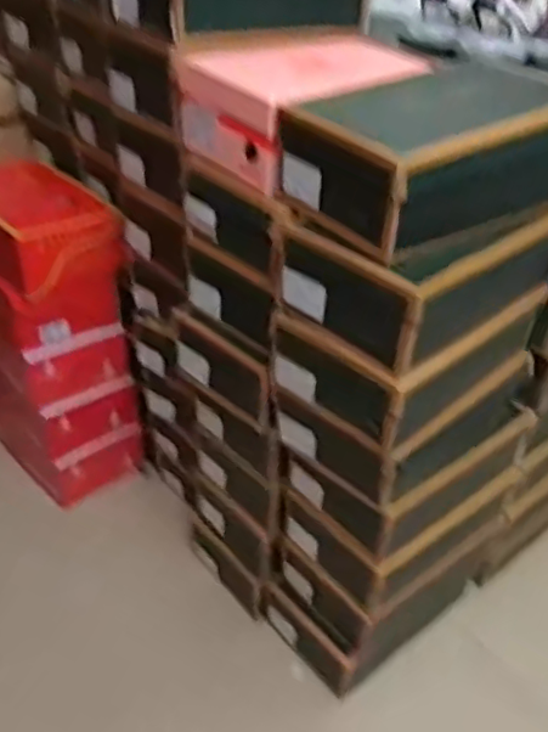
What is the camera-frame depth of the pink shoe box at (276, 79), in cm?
89.8
